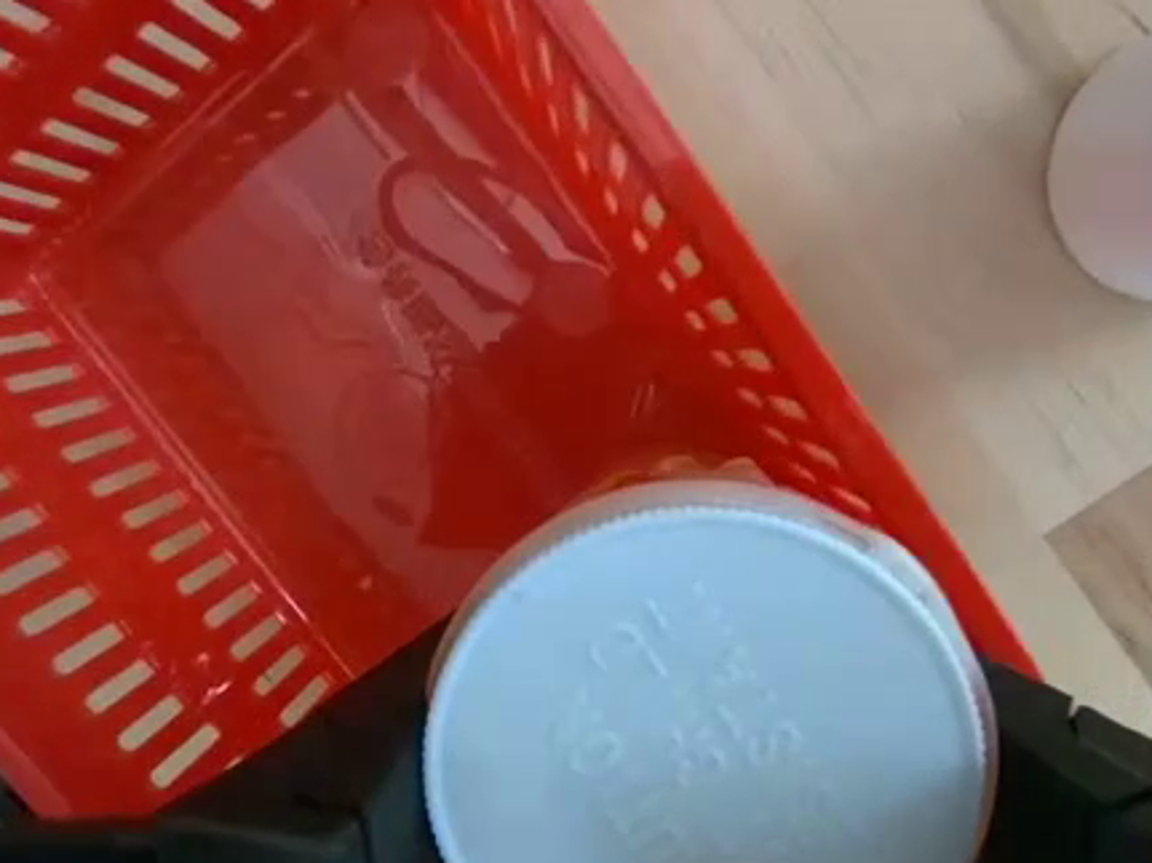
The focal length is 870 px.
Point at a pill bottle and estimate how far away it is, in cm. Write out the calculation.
Pixel: (706, 728)
Edges: (428, 720), (995, 720)
Span in pixels = 995 - 428 = 567 px
True span: about 4.5 cm
Distance = focal length * true span / span in pixels = 870 * 4.5 / 567 = 6.9 cm
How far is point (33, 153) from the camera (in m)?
0.129
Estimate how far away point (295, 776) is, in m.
0.064
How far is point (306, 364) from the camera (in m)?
0.153
